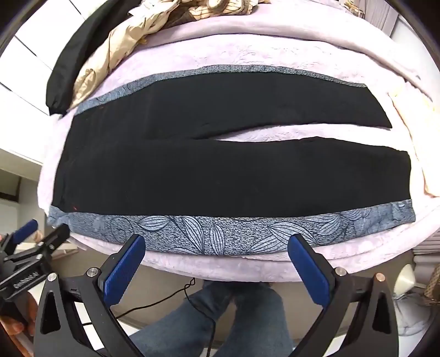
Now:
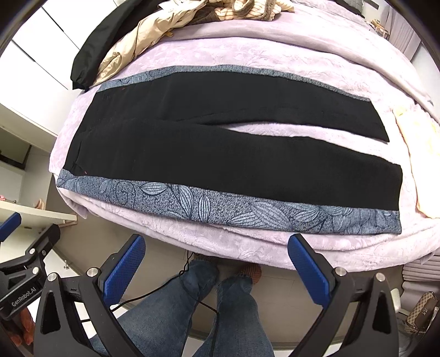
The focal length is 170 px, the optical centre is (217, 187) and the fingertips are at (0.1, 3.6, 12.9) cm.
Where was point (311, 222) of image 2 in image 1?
[334, 232]
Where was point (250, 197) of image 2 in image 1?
[267, 219]
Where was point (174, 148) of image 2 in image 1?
[169, 173]
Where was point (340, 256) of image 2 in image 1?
[362, 258]
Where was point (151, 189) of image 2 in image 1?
[151, 224]
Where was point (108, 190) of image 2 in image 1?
[102, 228]
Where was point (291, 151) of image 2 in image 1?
[302, 156]
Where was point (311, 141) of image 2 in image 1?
[320, 141]
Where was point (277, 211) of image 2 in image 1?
[299, 229]
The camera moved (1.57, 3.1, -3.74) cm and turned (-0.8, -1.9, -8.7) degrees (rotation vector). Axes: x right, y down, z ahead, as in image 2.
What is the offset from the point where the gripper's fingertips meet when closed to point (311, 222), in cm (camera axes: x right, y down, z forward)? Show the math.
Same point in image 1: (334, 232)
Lens distortion: too large to triangulate
Depth ≈ 21.2 cm
Right of the camera ≈ 13.3 cm
Down from the camera ≈ 5.0 cm
Offset = (right, down, depth) − fingertips = (13.3, 5.0, 21.2) − (0.1, 3.6, 12.9) = (13.2, 1.4, 8.3) cm
Would closing now pinch that exact spot? no
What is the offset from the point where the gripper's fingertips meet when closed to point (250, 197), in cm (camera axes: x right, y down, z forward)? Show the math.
Same point in image 1: (267, 219)
Lens distortion: small
Corrected for the turn = (267, 219) rotated by (0.8, 1.9, 8.7) degrees = (268, 225)
Disparity in y = 225 − 197 = 28 px
Pixels from centre = 225 − 187 = 38 px
Depth = (focal length × move down − pixels from centre × move ahead) ÷ disparity = (170 × 3.1 − 38 × (-3.74)) ÷ 28 = (527 − (-142.12)) ÷ 28 = 669.12 ÷ 28 = 23.9 cm
Right of the camera = (x − centre x) × depth ÷ focal length = (250 − 217) × 23.9 ÷ 170 = 4.6 cm
Down from the camera = (y − centre y) × depth ÷ focal length = (197 − 187) × 23.9 ÷ 170 = 1.4 cm
Offset = (right, down, depth) − fingertips = (4.6, 1.4, 23.9) − (0.1, 3.6, 12.9) = (4.5, -2.2, 11.0) cm
Would closing now pinch that exact spot? no
